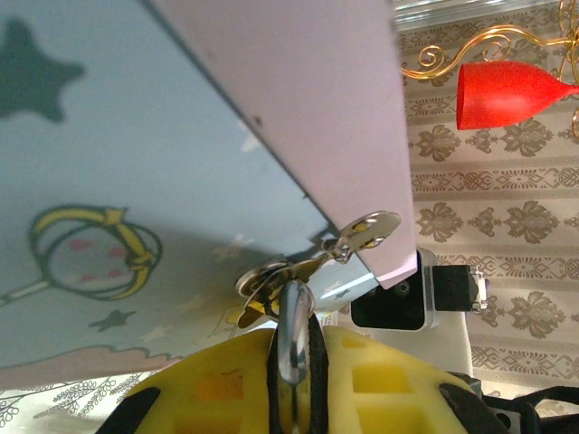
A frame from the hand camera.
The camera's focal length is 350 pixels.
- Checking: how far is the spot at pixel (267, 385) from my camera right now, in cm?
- The z-distance from the camera to the spot at pixel (267, 385) is 6.6 cm.
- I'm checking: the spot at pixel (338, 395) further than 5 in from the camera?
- No.
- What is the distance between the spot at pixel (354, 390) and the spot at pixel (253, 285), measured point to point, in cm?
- The direct distance between the spot at pixel (354, 390) and the spot at pixel (253, 285) works out to 3.1 cm.
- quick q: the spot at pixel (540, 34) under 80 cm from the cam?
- Yes.
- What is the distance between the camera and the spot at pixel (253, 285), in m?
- Relative to the camera, the spot at pixel (253, 285) sits at a depth of 0.081 m.
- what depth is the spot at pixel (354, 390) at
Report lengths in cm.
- The camera sees the spot at pixel (354, 390) at a depth of 6.3 cm.
